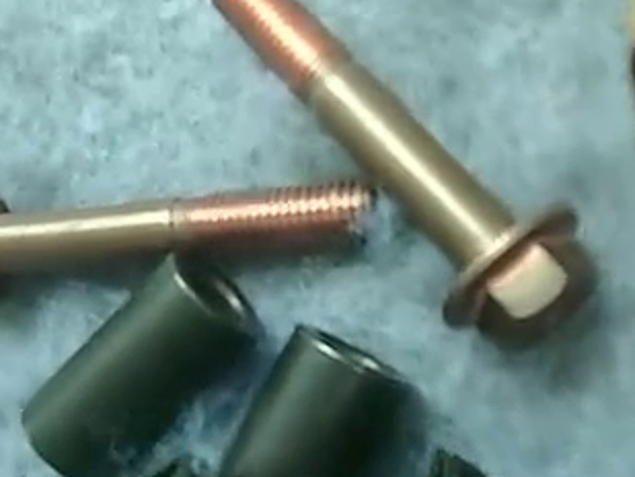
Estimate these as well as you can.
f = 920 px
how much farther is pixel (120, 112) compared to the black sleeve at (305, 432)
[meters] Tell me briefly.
Something like 0.036 meters.

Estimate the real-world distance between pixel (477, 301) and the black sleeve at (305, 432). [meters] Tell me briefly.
Around 0.028 meters.

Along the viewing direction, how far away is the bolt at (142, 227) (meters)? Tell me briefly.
It's roughly 0.139 meters from the lens.

